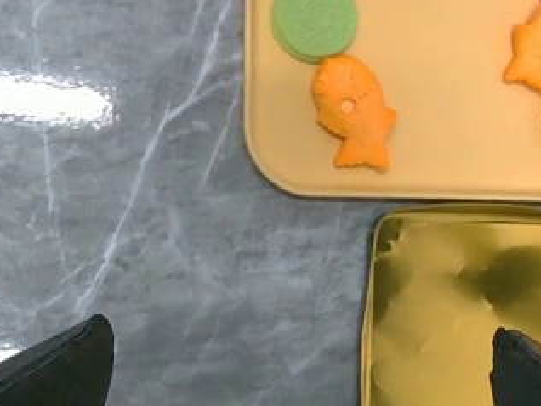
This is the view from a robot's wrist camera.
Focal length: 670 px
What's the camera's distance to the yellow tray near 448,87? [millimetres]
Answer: 374
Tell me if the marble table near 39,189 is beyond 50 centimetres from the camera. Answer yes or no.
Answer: no
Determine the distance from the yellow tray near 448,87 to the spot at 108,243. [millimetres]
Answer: 203
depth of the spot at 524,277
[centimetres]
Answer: 38.7
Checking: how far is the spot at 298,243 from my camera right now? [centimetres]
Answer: 35.5
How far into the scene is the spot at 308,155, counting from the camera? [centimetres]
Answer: 35.3
